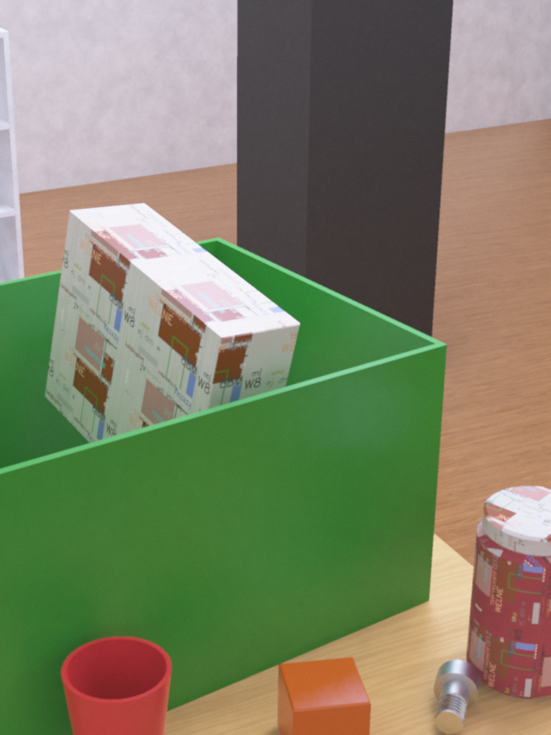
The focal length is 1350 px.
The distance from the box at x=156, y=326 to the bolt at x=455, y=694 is 0.33 metres.
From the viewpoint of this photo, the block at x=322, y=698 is 0.88 metres away.
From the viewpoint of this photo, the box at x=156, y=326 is 0.96 metres away.
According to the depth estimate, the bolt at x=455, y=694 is 0.93 metres from the camera.
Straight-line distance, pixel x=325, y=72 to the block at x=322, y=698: 2.12 metres.
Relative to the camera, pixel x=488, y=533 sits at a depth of 0.93 metres.
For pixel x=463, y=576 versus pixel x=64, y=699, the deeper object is pixel x=463, y=576.
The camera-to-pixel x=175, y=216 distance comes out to 4.46 metres.
